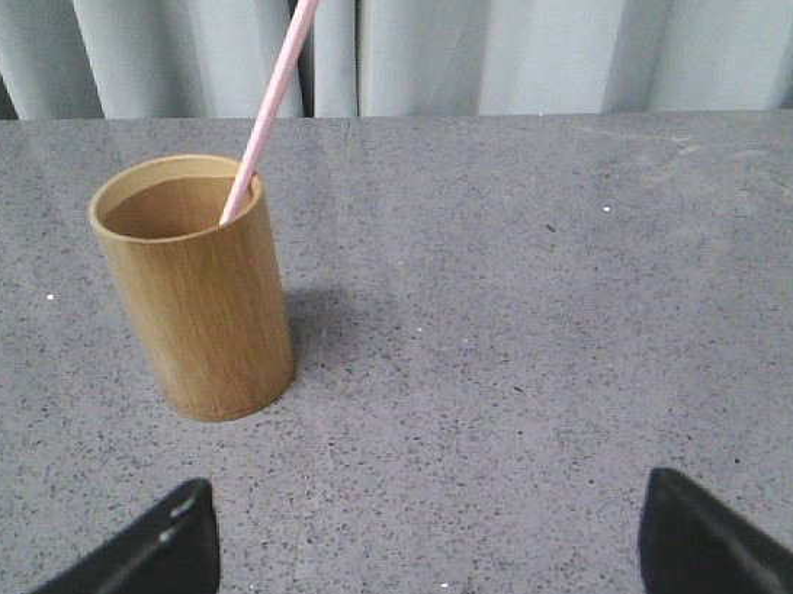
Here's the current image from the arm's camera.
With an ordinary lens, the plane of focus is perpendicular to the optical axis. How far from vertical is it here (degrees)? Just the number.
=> 40
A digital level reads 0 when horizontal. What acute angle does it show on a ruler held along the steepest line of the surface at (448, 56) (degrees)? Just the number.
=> 89
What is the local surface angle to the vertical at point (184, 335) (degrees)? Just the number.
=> 2
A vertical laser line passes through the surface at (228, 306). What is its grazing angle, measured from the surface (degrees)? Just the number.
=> 2
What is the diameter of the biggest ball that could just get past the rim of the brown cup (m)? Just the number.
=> 0.07
